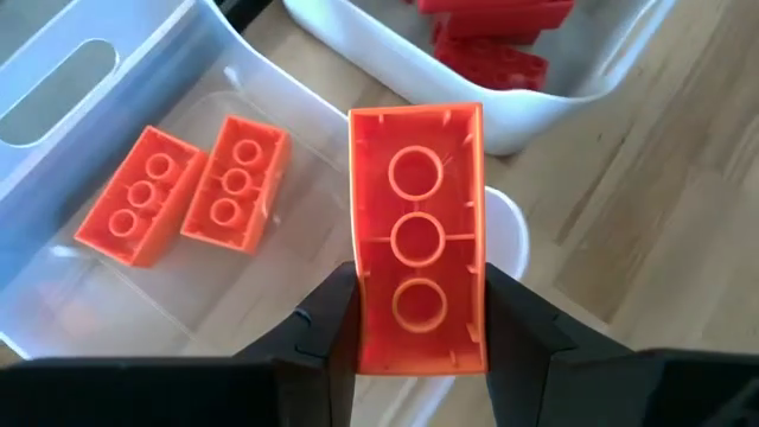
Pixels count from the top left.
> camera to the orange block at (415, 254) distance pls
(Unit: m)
0.097 metres
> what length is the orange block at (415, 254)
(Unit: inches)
2.6 inches
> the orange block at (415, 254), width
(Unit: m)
0.032 metres
